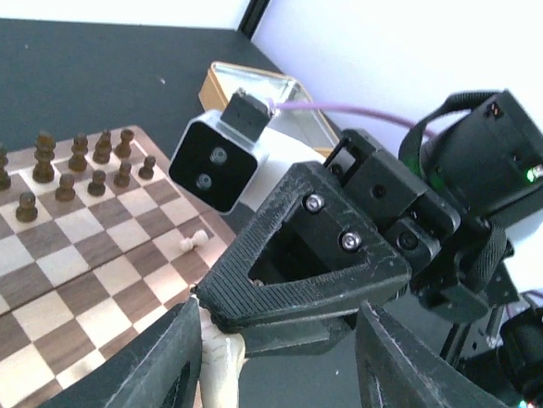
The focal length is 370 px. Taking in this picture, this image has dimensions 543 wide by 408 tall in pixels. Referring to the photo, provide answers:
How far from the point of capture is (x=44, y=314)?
0.27 metres

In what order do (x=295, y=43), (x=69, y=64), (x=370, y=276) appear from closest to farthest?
1. (x=370, y=276)
2. (x=69, y=64)
3. (x=295, y=43)

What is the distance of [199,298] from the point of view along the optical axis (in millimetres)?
102

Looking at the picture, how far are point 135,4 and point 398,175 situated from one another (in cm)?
66.9

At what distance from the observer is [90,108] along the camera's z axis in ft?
1.50

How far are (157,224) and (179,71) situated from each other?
340 millimetres

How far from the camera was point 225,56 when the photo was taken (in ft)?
2.36

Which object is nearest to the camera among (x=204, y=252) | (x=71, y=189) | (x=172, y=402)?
(x=172, y=402)

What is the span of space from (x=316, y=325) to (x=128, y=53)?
56.5cm

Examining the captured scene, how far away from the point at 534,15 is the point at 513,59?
65 mm

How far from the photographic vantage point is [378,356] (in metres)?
0.07

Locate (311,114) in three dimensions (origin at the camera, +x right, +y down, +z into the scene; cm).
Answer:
(7.1, -15.7, 63.5)

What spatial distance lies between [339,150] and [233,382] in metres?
0.11

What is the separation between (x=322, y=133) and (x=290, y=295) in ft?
1.73

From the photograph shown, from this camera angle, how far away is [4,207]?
0.31 m

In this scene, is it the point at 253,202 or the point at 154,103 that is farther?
the point at 154,103

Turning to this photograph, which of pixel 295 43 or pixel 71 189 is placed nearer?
pixel 71 189

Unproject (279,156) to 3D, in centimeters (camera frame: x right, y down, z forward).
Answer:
(0.4, -2.5, 19.2)

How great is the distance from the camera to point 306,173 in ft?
0.51

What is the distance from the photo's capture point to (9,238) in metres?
0.29

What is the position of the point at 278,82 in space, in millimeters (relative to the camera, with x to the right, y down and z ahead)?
(13, -218, 651)

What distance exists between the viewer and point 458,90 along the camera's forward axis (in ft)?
2.09

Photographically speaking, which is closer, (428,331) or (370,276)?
(370,276)
